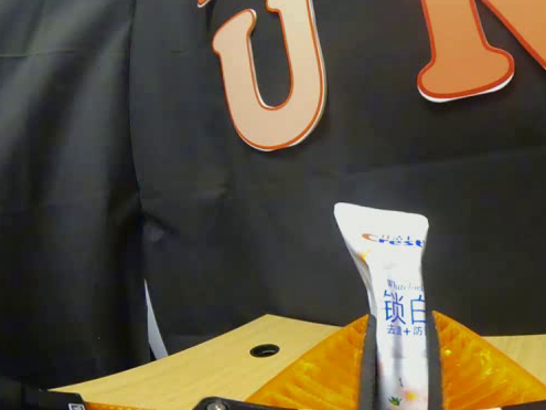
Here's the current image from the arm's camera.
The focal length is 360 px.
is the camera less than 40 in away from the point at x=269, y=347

Yes

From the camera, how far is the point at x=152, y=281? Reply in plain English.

Looking through the camera, the point at x=152, y=281 is about 30.9 in away.

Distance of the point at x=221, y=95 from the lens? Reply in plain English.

The depth at the point at x=221, y=95 is 26.4 in.

